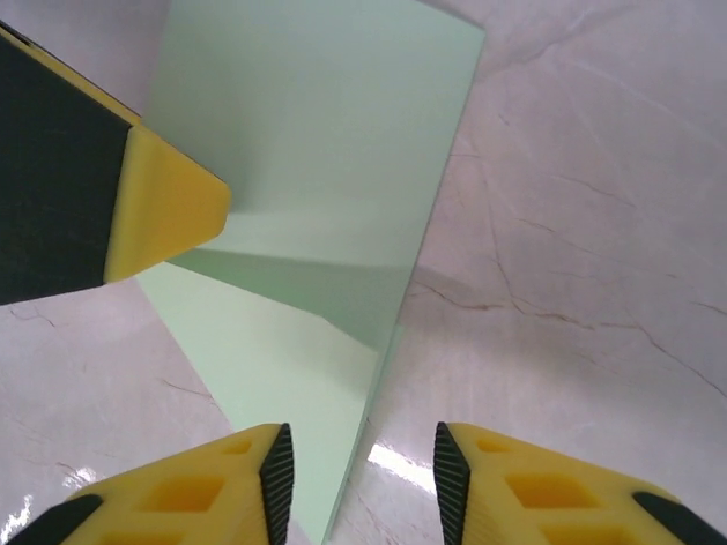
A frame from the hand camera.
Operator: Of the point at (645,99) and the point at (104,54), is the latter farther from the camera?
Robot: yes
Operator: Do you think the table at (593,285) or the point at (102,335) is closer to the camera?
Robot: table at (593,285)
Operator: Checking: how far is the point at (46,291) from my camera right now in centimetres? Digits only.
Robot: 9
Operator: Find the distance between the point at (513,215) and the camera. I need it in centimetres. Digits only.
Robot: 15
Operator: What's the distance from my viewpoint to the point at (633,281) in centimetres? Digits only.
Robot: 14
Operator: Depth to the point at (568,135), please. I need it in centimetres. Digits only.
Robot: 14
